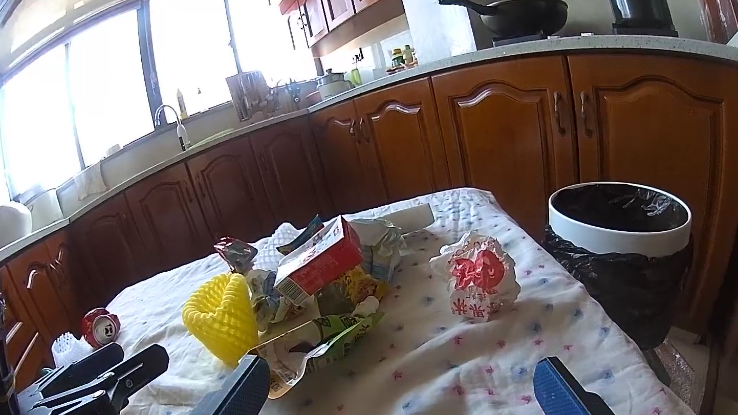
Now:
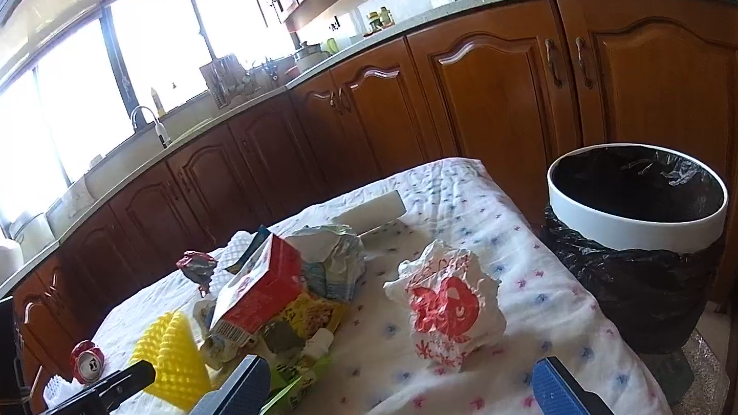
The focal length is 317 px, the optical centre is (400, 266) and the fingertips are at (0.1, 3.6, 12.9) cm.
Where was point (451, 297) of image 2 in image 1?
[485, 262]
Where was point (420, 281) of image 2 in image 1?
[461, 254]
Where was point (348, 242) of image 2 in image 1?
[394, 234]
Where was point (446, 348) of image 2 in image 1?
[480, 299]
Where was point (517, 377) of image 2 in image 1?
[528, 326]
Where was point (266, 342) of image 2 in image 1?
[318, 305]
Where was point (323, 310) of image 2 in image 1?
[370, 284]
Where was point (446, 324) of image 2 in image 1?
[481, 280]
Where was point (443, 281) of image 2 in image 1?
[479, 253]
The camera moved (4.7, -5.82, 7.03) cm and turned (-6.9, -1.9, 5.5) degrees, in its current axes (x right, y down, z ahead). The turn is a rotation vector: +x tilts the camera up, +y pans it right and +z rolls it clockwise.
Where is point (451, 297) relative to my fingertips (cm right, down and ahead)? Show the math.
Match in image 1: (485, 262)
Lens distortion: small
Corrected for the turn = (485, 262) rotated by (6.9, 1.9, -5.5) degrees = (495, 215)
Parallax in y = 215 - 297 = -82 px
Pixels from centre = 215 - 266 = -51 px
Depth = (focal length · move down - pixels from centre · move ahead) / parallax = (317 · (-5.82) - (-51) · 7.03) / (-82) = (-1844.94 - (-358.53)) / (-82) = -1486.41 / (-82) = 18.1 cm
Right of the camera = (x - centre x) · depth / focal length = (451 - 400) · 18.1 / 317 = 2.9 cm
Down from the camera = (y - centre y) · depth / focal length = (297 - 266) · 18.1 / 317 = 1.8 cm
From the fingertips = (right, down, depth) - fingertips = (2.9, 1.8, 18.1) - (0.1, 3.6, 12.9) = (2.8, -1.8, 5.2) cm
Would closing now pinch that exact spot? no
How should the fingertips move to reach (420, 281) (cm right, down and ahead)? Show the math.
Match in image 1: (461, 254)
Lens distortion: small
Corrected for the turn = (461, 254) rotated by (6.9, 1.9, -5.5) degrees = (470, 209)
Parallax in y = 209 - 281 = -72 px
Pixels from centre = 209 - 266 = -57 px
Depth = (focal length · move down - pixels from centre · move ahead) / parallax = (317 · (-5.82) - (-57) · 7.03) / (-72) = (-1844.94 - (-400.71)) / (-72) = -1444.23 / (-72) = 20.1 cm
Right of the camera = (x - centre x) · depth / focal length = (420 - 400) · 20.1 / 317 = 1.3 cm
Down from the camera = (y - centre y) · depth / focal length = (281 - 266) · 20.1 / 317 = 1.0 cm
From the fingertips = (right, down, depth) - fingertips = (1.3, 1.0, 20.1) - (0.1, 3.6, 12.9) = (1.2, -2.6, 7.2) cm
Would closing now pinch that exact spot? no
